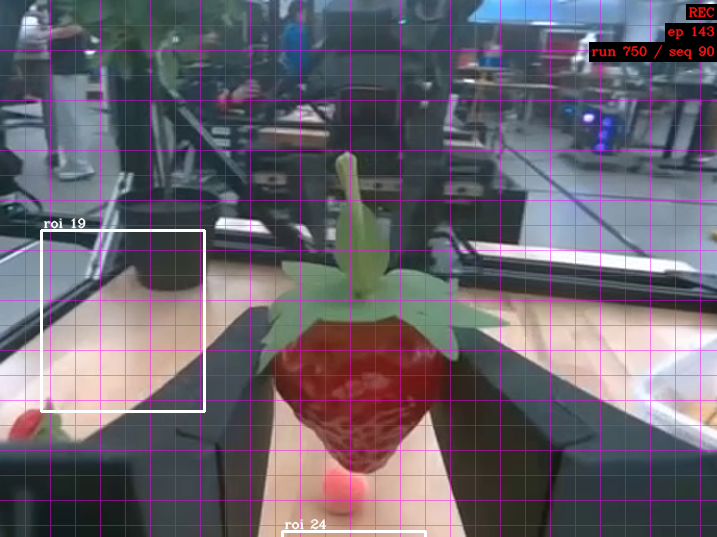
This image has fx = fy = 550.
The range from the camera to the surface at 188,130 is 65.3 cm.
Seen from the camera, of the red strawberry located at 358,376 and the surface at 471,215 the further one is the surface at 471,215.
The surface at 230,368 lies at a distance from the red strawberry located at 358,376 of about 1.9 cm.
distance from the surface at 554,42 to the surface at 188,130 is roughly 500.8 cm
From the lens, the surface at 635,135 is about 513.6 cm away.
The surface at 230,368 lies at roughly 7.7 cm from the camera.
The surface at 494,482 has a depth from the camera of 7.7 cm.
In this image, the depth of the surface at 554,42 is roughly 491.6 cm.
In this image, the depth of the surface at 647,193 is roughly 476.1 cm.
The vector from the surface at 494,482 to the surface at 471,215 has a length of 37.7 cm.
